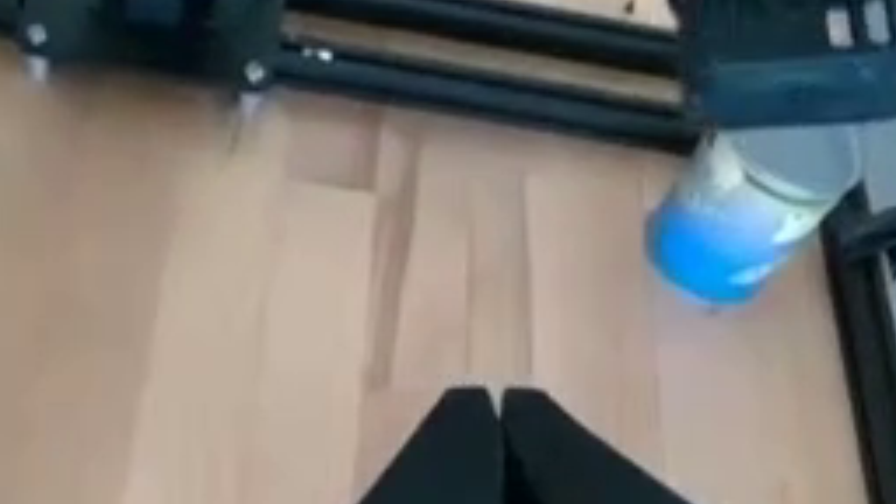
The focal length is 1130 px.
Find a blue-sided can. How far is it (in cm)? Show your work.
Location: (768, 183)
Endpoints: (701, 150), (800, 239)
Span in the image = √((800 − 701)² + (239 − 150)²) = 133 px
Physical span ≈ 6.1 cm
Distance from the camera = focal length × physical span / span in the image = 1130 × 6.1 / 133 = 51.8 cm
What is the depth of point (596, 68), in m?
0.637
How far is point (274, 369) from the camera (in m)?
0.501
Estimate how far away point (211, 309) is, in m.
0.510
